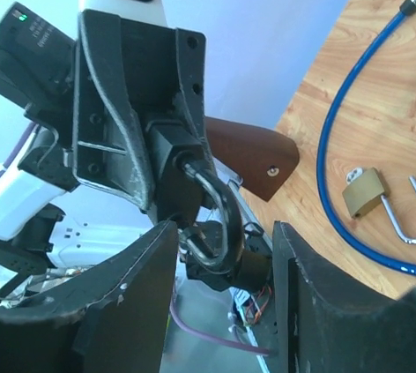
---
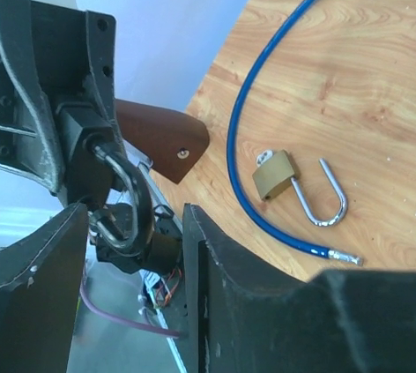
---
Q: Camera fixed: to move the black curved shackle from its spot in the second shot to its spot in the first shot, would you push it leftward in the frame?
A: no
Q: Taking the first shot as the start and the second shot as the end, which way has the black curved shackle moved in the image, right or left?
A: left
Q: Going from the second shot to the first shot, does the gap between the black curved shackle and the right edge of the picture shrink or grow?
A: shrink
